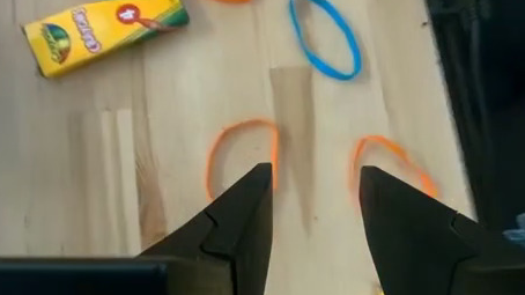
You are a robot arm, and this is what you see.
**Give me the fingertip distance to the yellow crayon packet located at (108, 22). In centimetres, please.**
roughly 19.9 cm

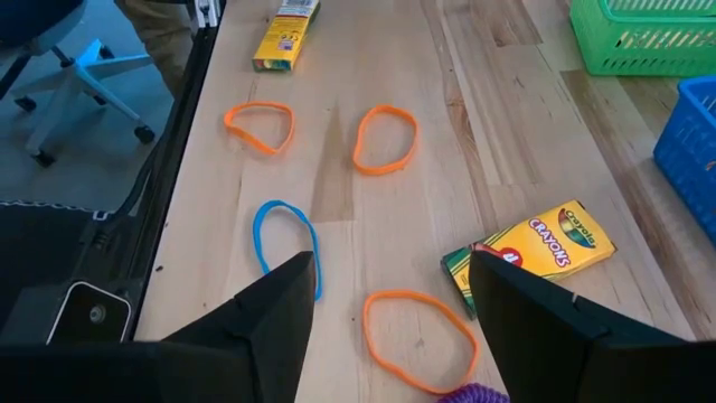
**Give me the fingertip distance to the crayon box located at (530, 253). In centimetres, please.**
roughly 13.5 cm

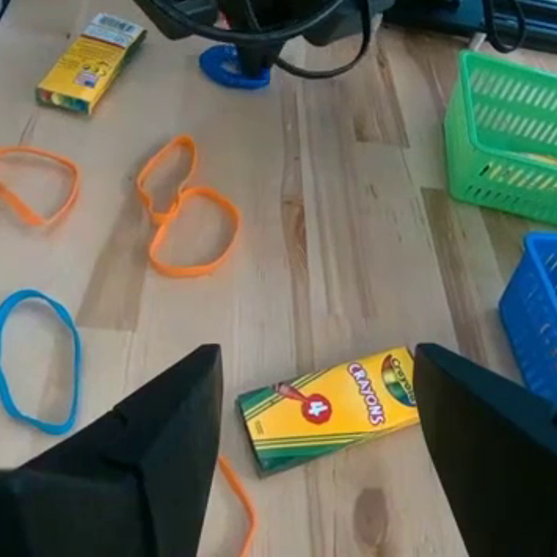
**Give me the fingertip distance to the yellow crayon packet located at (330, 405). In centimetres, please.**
roughly 14.6 cm

